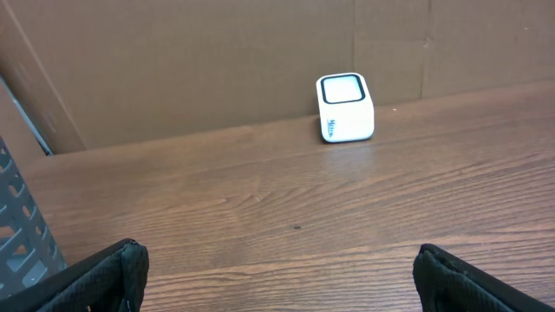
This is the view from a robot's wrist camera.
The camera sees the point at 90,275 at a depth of 71 millimetres.
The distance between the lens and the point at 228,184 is 442 millimetres.
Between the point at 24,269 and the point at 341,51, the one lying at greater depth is the point at 341,51.
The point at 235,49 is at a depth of 570 millimetres.
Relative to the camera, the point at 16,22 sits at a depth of 557 millimetres.
